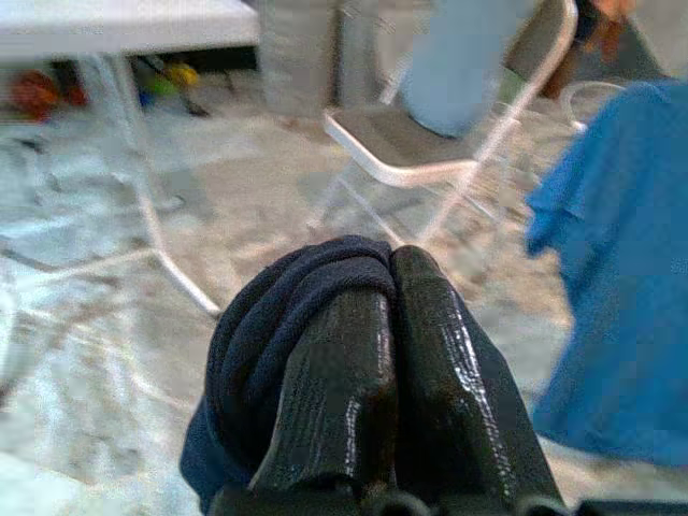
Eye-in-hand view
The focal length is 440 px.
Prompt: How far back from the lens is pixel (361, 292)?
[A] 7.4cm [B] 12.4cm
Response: [A]

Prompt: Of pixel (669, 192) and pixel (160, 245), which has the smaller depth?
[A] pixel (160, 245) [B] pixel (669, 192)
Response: [B]

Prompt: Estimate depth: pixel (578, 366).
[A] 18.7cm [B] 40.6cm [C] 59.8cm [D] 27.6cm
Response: [C]

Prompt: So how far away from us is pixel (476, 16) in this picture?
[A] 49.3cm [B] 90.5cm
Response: [B]

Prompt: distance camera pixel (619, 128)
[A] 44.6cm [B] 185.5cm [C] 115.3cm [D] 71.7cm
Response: [A]

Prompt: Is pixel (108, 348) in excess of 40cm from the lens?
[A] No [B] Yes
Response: [B]

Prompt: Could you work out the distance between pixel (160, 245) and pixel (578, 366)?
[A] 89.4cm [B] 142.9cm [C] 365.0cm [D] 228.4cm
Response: [A]

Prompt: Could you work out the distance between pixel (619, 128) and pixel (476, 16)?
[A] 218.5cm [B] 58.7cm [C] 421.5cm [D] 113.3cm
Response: [B]

